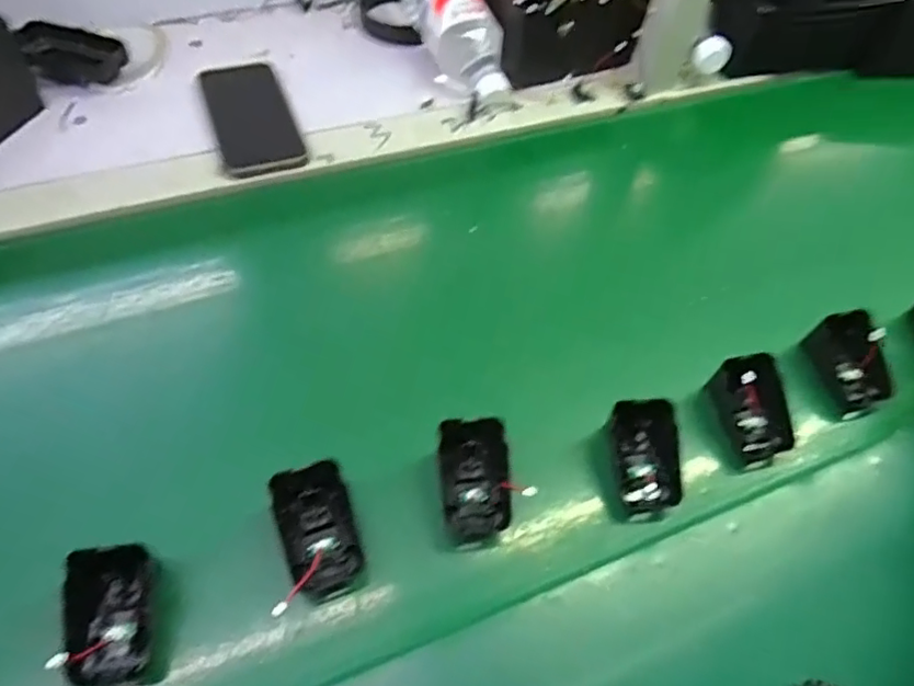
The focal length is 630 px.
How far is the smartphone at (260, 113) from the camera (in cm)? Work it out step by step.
Edge pixels: (237, 65), (271, 172)
Actual span across the line of sight ≈ 10.8 cm
Apparent span = √((271 - 237)² + (172 - 65)²) = 112 px
Distance = focal length × actual span / apparent span = 630 × 10.8 / 112 = 60.8 cm
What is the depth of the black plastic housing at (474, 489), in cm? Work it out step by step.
Edge pixels: (471, 419), (481, 541)
Actual span across the line of sight ≈ 7.7 cm
Apparent span = √((481 - 471)² + (541 - 419)²) = 122 px
Distance = focal length × actual span / apparent span = 630 × 7.7 / 122 = 39.8 cm
